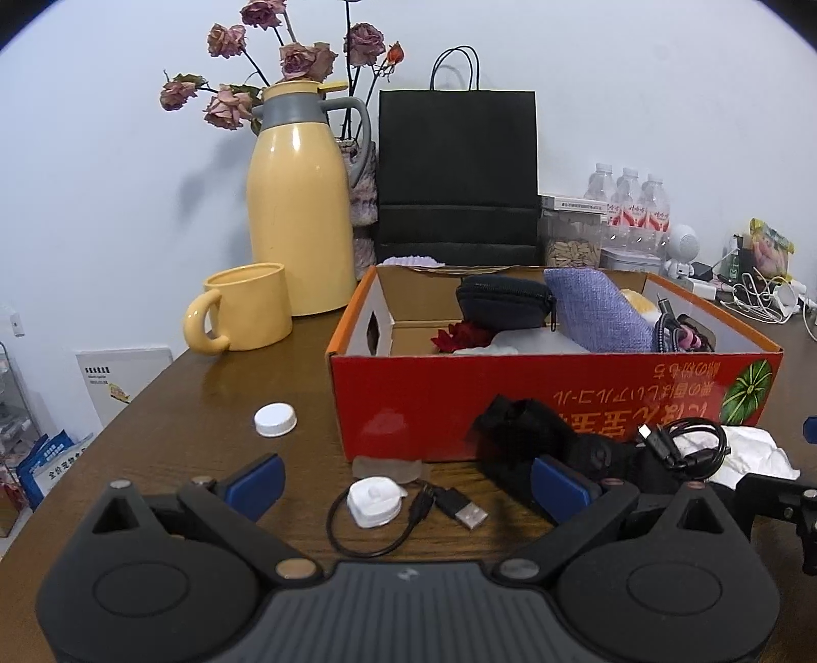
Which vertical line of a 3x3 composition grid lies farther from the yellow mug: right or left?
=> right
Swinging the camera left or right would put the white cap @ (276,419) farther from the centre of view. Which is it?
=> right
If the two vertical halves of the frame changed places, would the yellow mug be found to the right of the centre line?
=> yes
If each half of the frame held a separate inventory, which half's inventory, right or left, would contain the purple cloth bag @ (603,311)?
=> right
